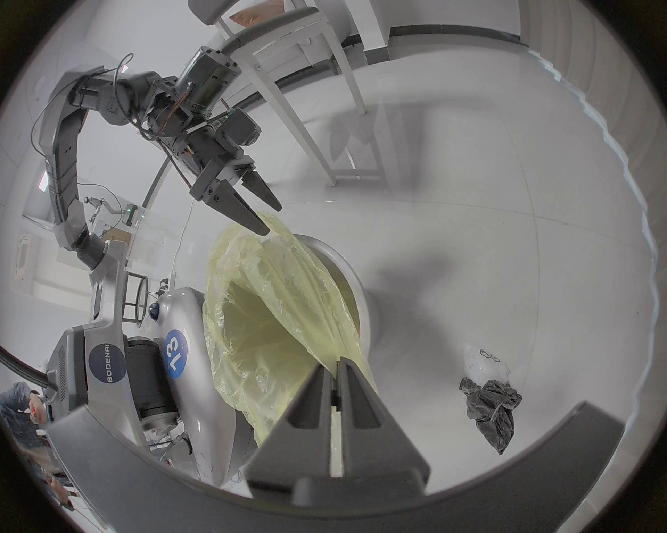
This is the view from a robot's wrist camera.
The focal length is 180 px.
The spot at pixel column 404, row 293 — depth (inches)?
14.5 in
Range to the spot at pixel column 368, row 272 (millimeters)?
414 mm
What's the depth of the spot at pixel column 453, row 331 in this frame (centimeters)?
30.7 cm
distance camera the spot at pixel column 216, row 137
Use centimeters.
14.3 cm
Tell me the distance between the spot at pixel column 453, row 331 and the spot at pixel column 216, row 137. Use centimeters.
48.2 cm
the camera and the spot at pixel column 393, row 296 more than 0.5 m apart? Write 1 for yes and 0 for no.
0
